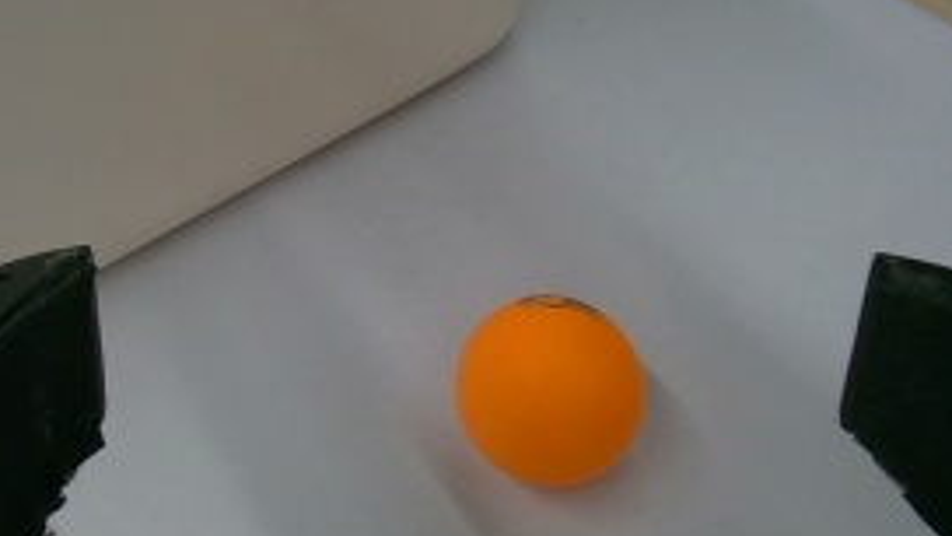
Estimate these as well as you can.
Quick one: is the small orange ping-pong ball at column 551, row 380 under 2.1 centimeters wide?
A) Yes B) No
B
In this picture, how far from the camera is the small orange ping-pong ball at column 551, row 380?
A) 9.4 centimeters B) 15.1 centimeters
B
